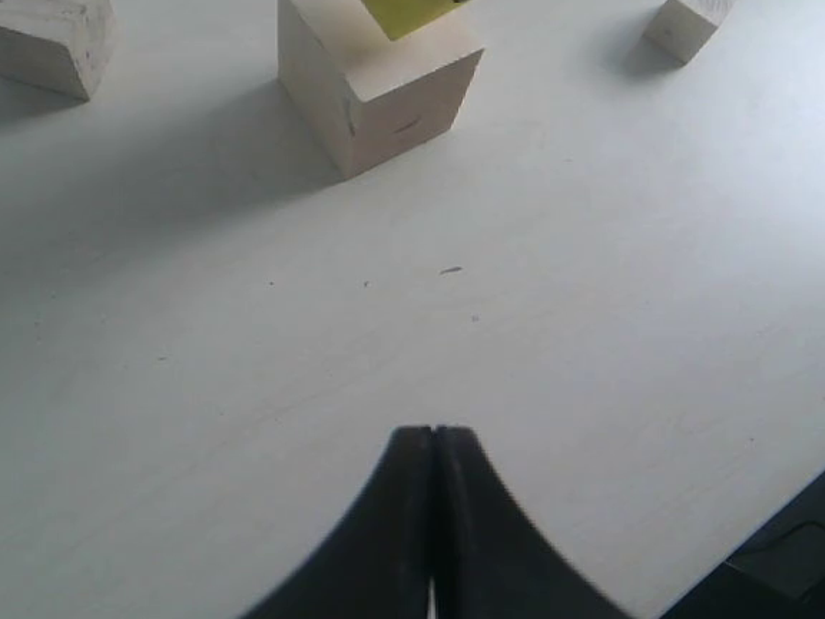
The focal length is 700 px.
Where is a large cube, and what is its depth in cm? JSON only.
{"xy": [393, 86], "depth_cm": 35.4}
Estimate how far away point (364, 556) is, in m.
0.08
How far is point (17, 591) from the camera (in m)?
0.32
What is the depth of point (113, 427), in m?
0.35
